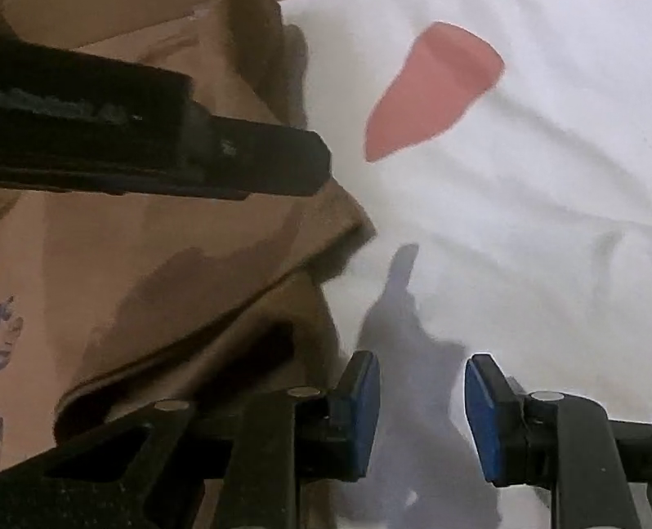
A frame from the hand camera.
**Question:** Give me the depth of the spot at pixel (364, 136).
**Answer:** Roughly 242 mm.

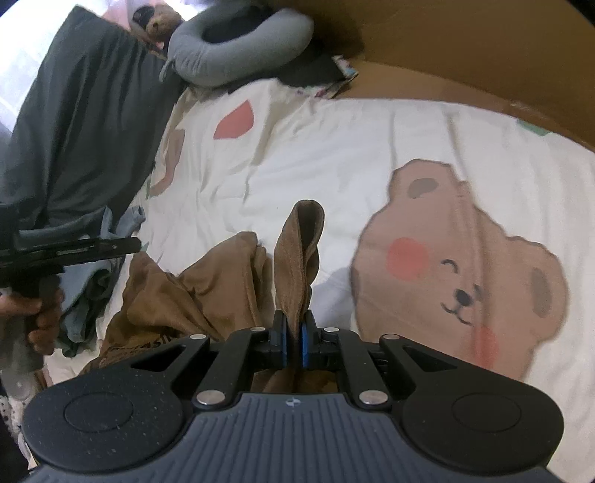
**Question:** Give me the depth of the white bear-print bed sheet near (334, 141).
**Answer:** Roughly 316 mm.

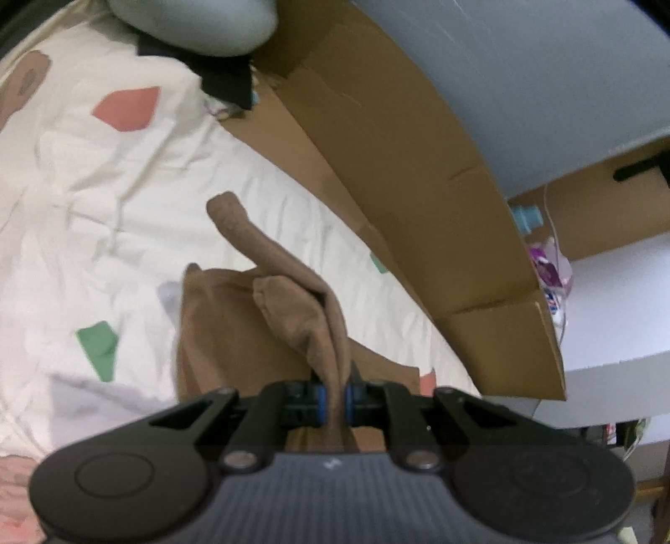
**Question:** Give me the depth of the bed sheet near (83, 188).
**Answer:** Roughly 211 mm.

